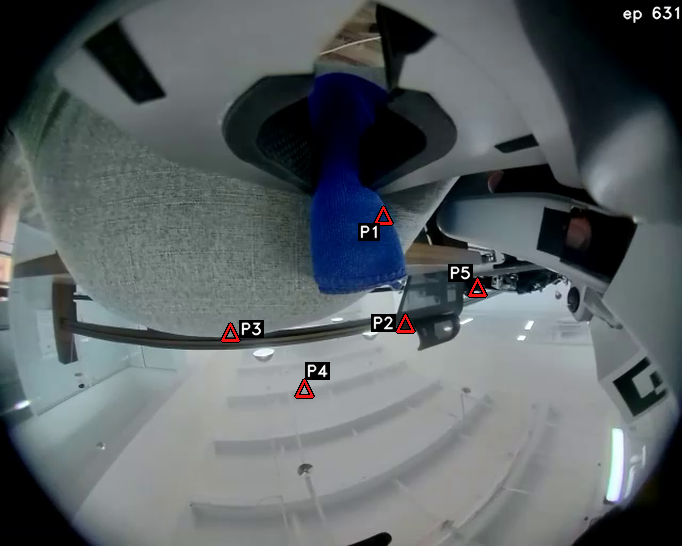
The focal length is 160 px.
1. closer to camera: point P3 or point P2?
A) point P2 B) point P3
B
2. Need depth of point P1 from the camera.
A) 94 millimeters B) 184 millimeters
A
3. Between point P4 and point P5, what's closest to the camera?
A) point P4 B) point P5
B
